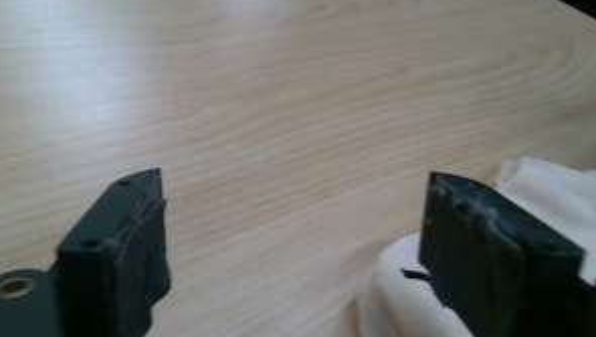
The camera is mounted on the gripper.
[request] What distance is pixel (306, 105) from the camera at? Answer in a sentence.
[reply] Along the camera's viewing axis, pixel (306, 105) is 251 mm out.
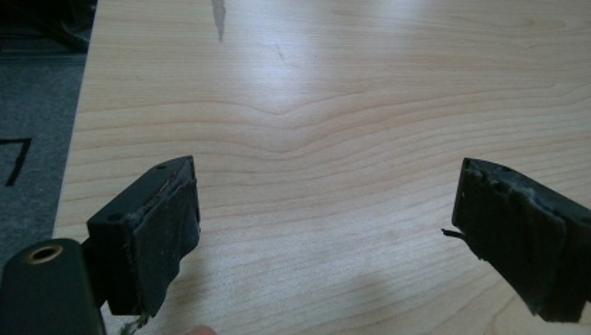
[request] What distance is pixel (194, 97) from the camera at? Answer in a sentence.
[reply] Along the camera's viewing axis, pixel (194, 97) is 154 mm out.
